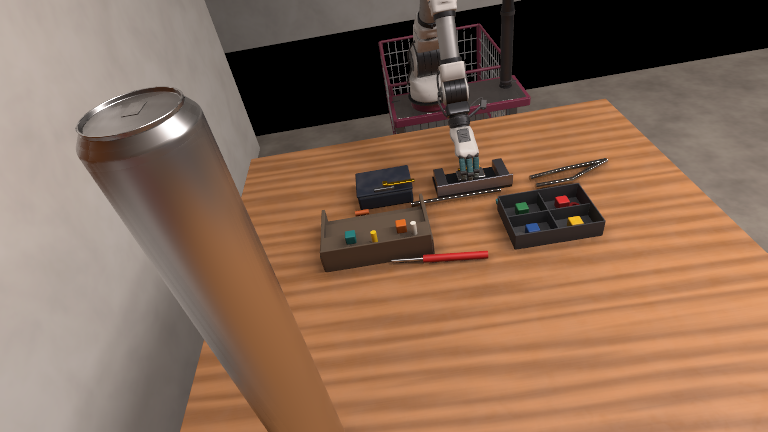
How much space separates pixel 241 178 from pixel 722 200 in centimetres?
272.1

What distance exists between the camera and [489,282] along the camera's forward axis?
106.6 centimetres

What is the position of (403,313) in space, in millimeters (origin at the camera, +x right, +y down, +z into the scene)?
(45, 223, 1034)

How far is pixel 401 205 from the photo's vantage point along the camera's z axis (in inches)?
52.35

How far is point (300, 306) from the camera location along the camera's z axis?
1.094 meters

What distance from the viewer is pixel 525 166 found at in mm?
1386

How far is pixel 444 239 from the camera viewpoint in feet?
3.925

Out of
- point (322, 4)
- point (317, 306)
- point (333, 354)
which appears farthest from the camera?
point (322, 4)

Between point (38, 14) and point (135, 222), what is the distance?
4.571ft

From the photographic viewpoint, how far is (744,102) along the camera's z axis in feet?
9.753

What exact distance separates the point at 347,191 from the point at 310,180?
155 millimetres

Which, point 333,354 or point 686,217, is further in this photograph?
point 686,217

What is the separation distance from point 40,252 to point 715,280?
64.55 inches

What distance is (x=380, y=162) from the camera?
1518mm

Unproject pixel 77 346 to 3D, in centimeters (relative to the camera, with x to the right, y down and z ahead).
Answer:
(-86.0, 36.6, 127.0)

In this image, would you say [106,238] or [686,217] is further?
[106,238]

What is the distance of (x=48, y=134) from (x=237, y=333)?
3.950 ft

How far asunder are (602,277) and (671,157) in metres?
2.070

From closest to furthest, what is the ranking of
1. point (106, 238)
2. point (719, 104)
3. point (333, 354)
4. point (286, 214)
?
point (333, 354) → point (286, 214) → point (106, 238) → point (719, 104)

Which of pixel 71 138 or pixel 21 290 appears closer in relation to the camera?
pixel 21 290

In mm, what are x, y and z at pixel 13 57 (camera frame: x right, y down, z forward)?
(-993, -425, 1213)

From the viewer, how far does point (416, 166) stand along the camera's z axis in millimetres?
1470

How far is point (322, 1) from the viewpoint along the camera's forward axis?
4.998 meters
